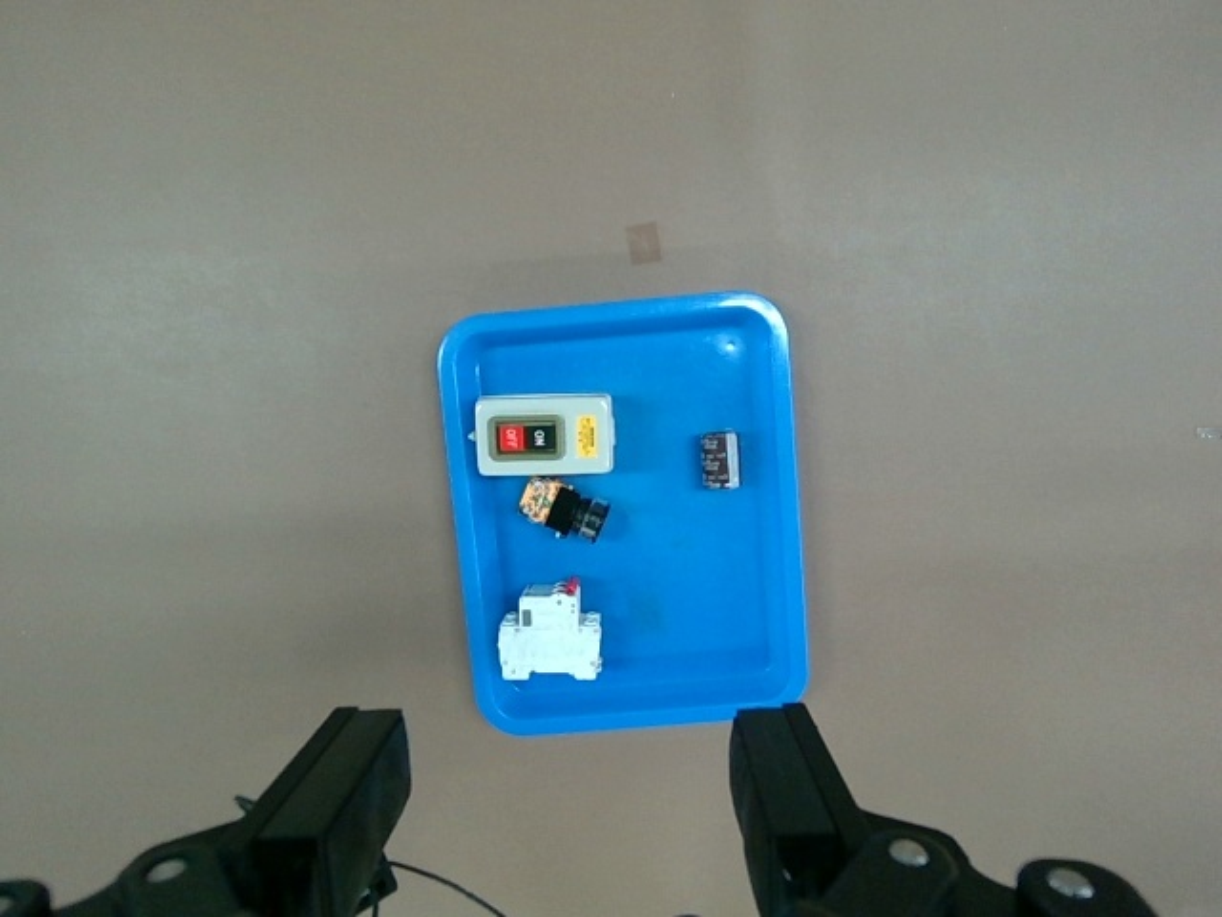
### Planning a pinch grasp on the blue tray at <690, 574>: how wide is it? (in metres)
0.259 metres

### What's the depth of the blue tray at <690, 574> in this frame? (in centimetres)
59.7 centimetres

